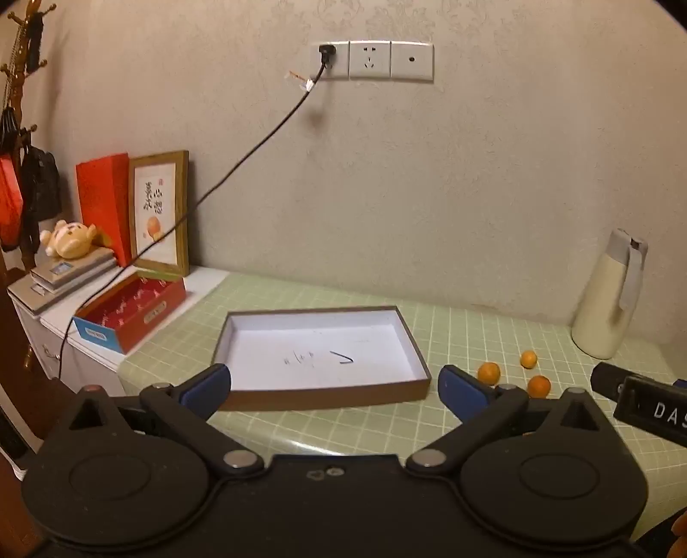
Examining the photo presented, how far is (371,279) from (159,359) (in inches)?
19.58

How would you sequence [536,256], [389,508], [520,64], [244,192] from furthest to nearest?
[244,192] > [536,256] > [520,64] > [389,508]

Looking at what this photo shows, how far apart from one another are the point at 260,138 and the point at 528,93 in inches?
23.75

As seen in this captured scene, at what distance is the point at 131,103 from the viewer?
715 millimetres

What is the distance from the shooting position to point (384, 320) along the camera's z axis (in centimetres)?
62.6

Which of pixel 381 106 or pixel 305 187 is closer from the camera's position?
pixel 381 106

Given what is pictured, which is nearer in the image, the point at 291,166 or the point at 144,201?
the point at 291,166

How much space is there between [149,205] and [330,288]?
0.581m

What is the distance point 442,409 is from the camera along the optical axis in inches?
17.40

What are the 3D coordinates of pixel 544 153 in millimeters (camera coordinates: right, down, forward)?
(424, -282, 509)

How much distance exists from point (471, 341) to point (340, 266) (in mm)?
348

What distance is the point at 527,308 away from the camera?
0.664 m

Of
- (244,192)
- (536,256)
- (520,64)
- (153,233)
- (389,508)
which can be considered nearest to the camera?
(389,508)

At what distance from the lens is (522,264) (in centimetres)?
62.7

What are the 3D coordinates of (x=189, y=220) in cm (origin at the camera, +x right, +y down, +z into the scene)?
(-42.5, -20.1, 83.6)

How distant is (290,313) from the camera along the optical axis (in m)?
0.604

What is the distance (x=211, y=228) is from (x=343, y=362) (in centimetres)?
54.3

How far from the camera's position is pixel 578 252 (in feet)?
1.858

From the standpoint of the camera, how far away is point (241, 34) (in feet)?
1.832

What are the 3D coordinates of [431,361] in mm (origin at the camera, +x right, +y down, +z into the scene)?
(167, 125, 542)

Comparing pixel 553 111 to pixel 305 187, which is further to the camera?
pixel 305 187

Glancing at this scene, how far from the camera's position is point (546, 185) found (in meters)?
0.536

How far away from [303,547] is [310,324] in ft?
1.897
